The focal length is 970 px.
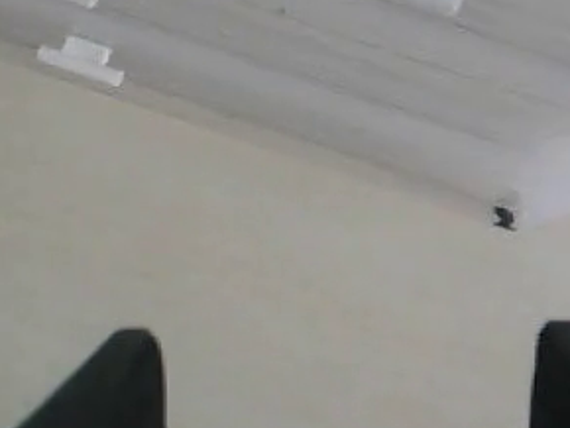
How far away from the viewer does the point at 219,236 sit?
0.364 meters

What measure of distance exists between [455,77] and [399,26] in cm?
2.9

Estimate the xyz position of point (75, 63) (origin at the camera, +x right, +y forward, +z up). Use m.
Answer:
(-0.072, 0.337, 0.052)

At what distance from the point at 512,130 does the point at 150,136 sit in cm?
15.2

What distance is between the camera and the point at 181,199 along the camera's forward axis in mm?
367

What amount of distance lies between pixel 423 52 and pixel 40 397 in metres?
0.198

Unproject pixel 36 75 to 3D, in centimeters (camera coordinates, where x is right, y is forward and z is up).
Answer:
(-9.4, 37.4, 5.3)

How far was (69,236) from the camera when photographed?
36.2 centimetres

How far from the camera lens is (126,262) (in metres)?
0.361

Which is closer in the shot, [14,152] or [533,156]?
[533,156]

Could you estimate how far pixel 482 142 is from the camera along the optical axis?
29.1cm

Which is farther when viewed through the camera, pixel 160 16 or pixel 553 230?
pixel 553 230

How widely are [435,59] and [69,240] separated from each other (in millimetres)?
178

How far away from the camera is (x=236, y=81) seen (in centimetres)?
31.7

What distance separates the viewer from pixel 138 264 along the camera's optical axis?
1.186ft

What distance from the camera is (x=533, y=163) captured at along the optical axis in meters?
0.296

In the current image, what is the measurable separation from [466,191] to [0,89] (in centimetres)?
17.8

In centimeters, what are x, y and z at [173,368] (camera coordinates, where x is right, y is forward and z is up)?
(-3.9, 35.6, -5.5)

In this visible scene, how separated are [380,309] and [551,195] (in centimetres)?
7.9

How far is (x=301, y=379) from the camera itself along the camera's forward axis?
35.7cm

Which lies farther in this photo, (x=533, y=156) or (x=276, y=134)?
(x=276, y=134)
